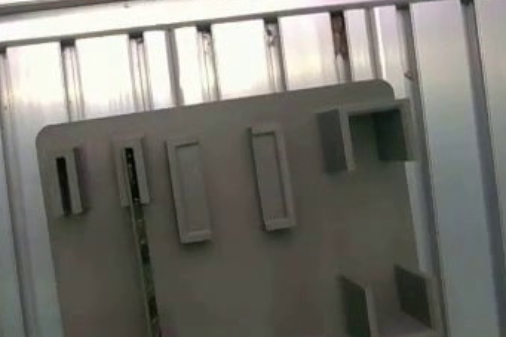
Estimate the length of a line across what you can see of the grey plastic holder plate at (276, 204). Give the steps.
True size: about 20.4 cm
Opposite edges: (63, 315), (415, 263)
Apparent size = sqrt((415 - 63)^2 + (315 - 263)^2) = 356 px
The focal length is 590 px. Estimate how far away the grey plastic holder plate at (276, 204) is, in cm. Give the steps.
Distance = focal length * true size / apparent size = 590 * 20.4 / 356 = 33.8 cm
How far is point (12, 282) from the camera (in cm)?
33.8
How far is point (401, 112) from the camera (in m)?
0.301
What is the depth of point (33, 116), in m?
0.340
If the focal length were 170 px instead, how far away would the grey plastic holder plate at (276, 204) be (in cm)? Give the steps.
Distance = focal length * true size / apparent size = 170 * 20.4 / 356 = 9.7 cm
